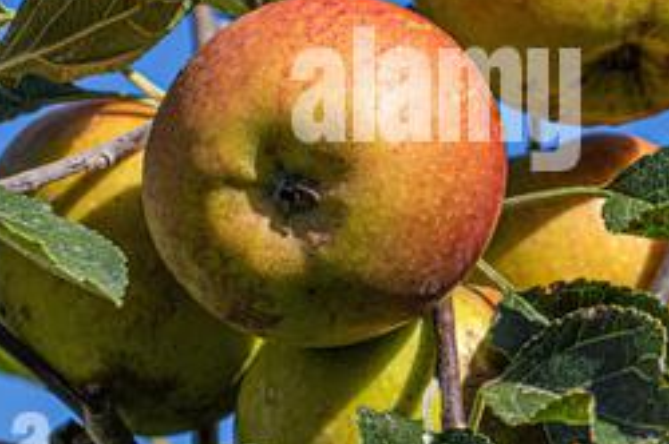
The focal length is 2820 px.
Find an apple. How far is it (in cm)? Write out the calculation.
Position in the image: (325, 169)
Edge pixels: (169, 266), (477, 73)
Size in pixels = sqrt((477 - 169)**2 + (266 - 73)**2) = 363 px
Physical size ~ 7.1 cm
Depth = focal length * physical size / size in pixels = 2820 * 7.1 / 363 = 55.2 cm
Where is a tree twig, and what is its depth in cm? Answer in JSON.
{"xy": [38, 370], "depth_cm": 60.6}
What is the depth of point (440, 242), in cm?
55.1
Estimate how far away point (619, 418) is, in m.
0.525
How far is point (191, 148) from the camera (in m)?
0.552
